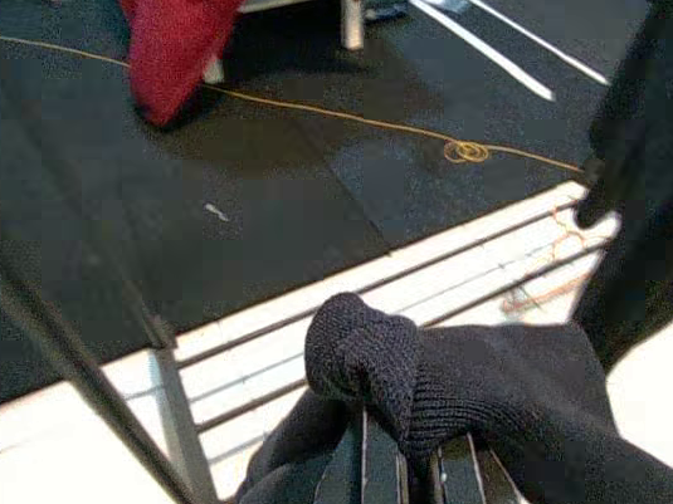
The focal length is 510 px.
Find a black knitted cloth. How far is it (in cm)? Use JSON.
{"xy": [521, 386], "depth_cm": 9.2}
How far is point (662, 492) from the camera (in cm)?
10.2
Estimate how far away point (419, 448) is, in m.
0.079
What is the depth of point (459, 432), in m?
0.081
